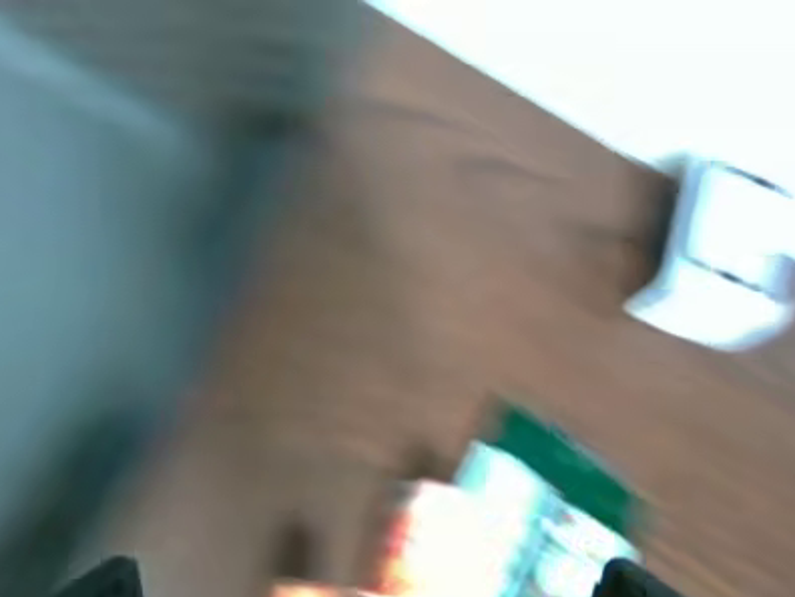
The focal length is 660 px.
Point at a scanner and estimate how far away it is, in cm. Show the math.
Location: (719, 252)
Edge pixels: (698, 343), (755, 176)
Span in the image = √((755 − 698)² + (343 − 176)²) = 176 px
Physical span ≈ 13.7 cm
Depth = focal length × physical span ÷ span in the image = 660 × 13.7 ÷ 176 = 51.4 cm
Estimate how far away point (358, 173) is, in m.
0.478
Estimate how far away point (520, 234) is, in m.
0.517
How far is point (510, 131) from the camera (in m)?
0.539
